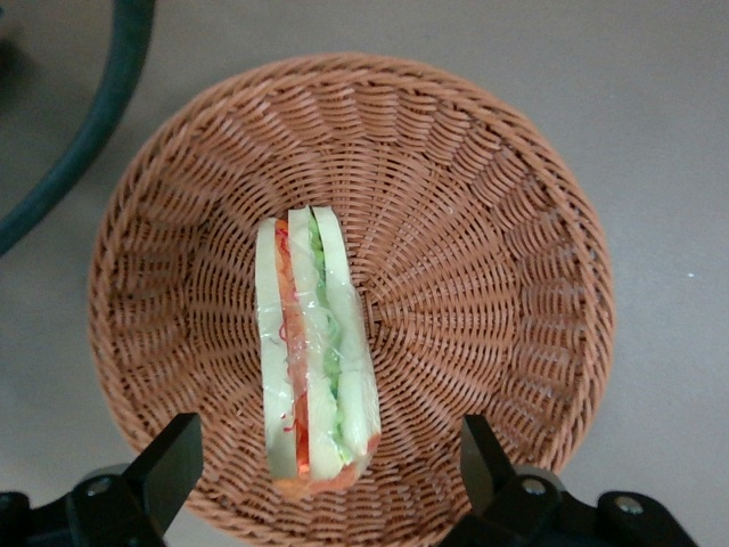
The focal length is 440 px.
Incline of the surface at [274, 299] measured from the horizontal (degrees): 41
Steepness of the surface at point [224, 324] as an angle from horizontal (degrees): 1
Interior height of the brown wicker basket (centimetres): 4
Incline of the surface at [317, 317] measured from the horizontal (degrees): 47
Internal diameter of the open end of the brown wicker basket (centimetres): 27
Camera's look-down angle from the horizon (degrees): 82
